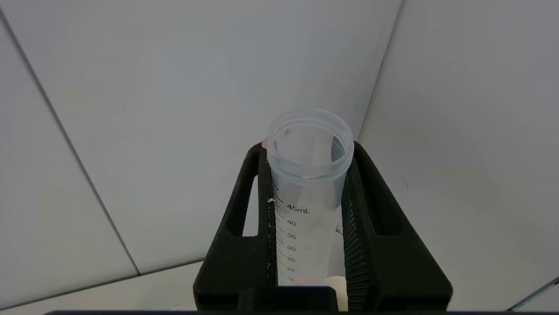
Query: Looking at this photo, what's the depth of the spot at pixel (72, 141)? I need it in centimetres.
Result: That's 31.4cm.
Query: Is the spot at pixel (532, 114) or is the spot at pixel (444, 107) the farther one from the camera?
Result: It would be the spot at pixel (444, 107).
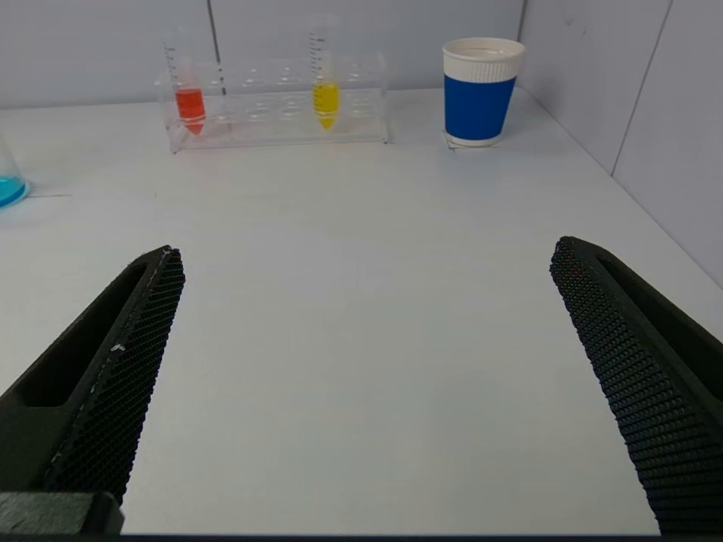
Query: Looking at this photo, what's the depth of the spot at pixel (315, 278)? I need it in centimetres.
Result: That's 34.6cm.
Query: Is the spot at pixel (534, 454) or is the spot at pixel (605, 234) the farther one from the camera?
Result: It would be the spot at pixel (605, 234).
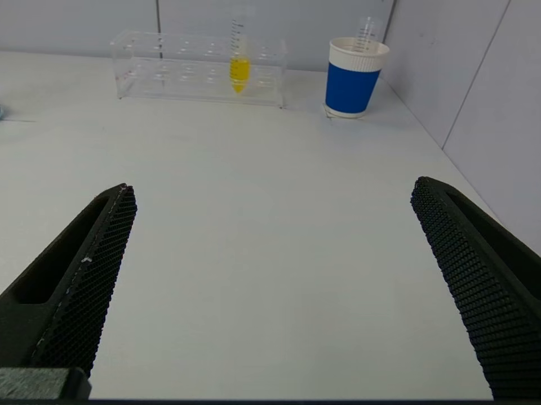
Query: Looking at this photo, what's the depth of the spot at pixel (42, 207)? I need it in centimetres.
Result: That's 31.1cm.
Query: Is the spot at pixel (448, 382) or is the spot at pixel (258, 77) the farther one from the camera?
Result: It would be the spot at pixel (258, 77).
